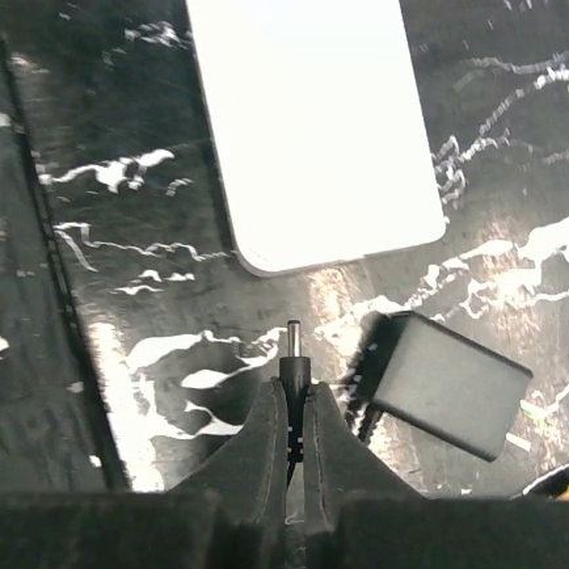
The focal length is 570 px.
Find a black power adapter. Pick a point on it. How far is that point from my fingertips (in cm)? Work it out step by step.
Where the fingertips would meet: pixel (275, 388), depth ≈ 14.9 cm
Black power adapter: pixel (437, 380), depth ≈ 19.1 cm
Forward = object depth - fingertip depth = 19.1 - 14.9 = 4.2 cm
Right of the fingertips ≈ 5.2 cm
Down from the fingertips ≈ 0.3 cm
Straight-line distance = √(forward² + right² + down²) = √(4.2² + 5.2² + 0.3²) = 6.7 cm
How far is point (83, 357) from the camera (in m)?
0.198
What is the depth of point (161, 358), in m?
0.199
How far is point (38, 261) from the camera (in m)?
0.196
